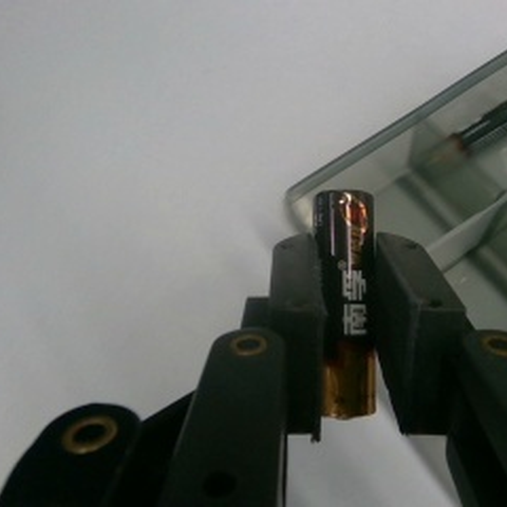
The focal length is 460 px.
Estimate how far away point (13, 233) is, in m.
0.224
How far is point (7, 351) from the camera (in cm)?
20.1
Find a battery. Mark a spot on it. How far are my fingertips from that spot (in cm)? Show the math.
Where the fingertips would meet: at (337, 279), depth ~ 11.2 cm
Battery: at (343, 205), depth ~ 9.5 cm
Ahead = object depth - fingertip depth = 9.5 - 11.2 = -1.7 cm
Right of the fingertips ~ 0.0 cm
Down from the fingertips ~ -1.6 cm
Total distance = sqrt(ahead**2 + right**2 + down**2) = sqrt((-1.7)**2 + 0.0**2 + (-1.6)**2) = 2.3 cm
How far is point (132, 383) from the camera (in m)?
0.190
